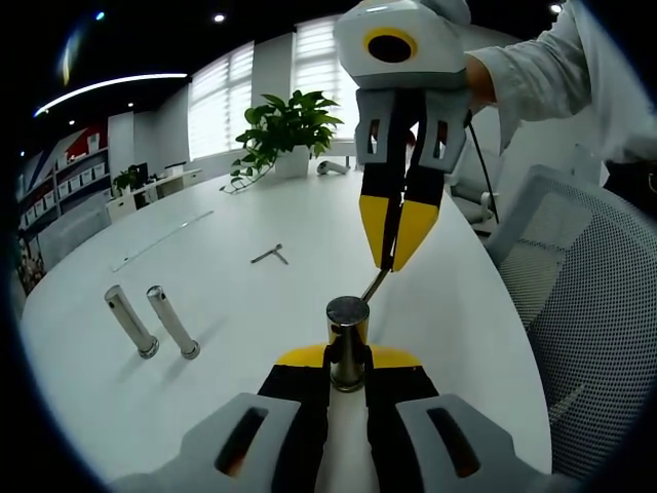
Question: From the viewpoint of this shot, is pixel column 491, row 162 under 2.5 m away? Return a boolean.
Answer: true

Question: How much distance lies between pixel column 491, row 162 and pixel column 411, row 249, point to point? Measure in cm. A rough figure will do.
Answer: 184

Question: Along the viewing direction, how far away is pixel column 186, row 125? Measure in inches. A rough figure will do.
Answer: 106

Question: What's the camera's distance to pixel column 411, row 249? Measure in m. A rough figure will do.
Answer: 0.13

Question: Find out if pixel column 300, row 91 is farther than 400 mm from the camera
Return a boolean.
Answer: true

